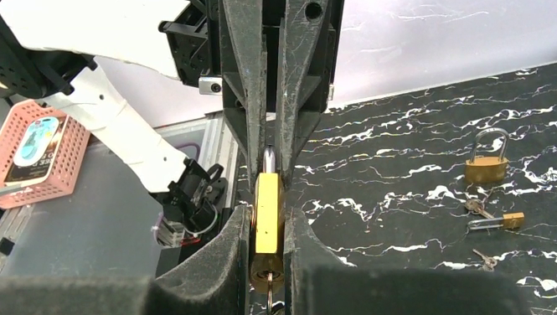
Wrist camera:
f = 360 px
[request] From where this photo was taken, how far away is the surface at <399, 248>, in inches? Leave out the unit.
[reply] 20.9
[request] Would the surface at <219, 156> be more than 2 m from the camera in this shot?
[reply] No
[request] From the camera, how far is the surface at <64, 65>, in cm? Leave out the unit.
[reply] 42.1
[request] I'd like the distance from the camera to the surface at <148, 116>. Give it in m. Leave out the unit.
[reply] 0.893
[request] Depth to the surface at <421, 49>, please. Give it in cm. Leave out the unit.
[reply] 72.8
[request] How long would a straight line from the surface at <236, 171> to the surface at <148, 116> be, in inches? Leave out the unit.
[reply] 12.0
